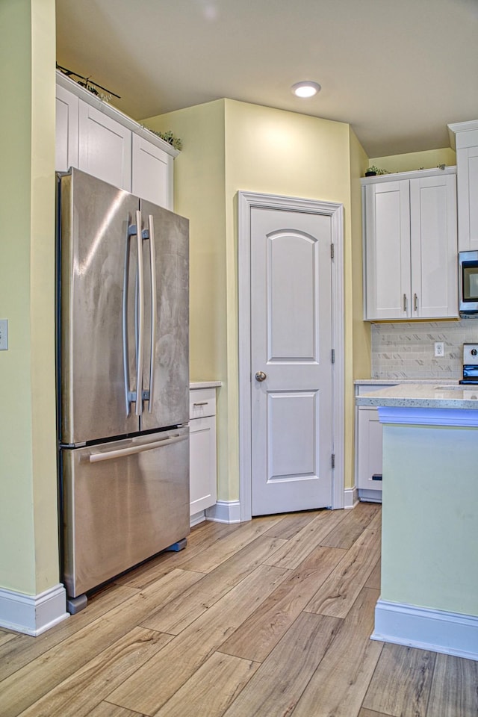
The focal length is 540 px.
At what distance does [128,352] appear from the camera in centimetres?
240

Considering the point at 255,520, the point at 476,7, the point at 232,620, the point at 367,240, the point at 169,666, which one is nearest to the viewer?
the point at 169,666

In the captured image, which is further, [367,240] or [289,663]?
[367,240]

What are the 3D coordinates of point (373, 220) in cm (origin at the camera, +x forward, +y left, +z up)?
(407, -101, 104)

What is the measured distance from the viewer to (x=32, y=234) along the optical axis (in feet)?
6.65

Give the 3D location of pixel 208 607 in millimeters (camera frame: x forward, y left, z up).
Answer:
(2227, 128, -1027)

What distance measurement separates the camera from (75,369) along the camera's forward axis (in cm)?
214

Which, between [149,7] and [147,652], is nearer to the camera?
[147,652]

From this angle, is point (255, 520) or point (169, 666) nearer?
point (169, 666)

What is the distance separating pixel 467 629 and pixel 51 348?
5.98 feet

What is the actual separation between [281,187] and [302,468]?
1860 mm

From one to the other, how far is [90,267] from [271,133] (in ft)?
6.29

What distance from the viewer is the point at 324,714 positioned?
5.08ft

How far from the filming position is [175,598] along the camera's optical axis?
2.30m

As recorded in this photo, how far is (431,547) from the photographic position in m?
1.94

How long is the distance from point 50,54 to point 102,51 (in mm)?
826

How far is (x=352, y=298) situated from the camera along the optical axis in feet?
12.6

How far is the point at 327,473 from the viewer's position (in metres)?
3.64

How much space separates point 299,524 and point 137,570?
3.71 ft

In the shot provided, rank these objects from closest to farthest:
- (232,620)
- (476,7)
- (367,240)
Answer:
(232,620), (476,7), (367,240)

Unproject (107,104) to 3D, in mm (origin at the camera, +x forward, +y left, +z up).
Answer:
(2766, 671, 1298)

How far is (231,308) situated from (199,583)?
164cm

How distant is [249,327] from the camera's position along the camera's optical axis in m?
3.43
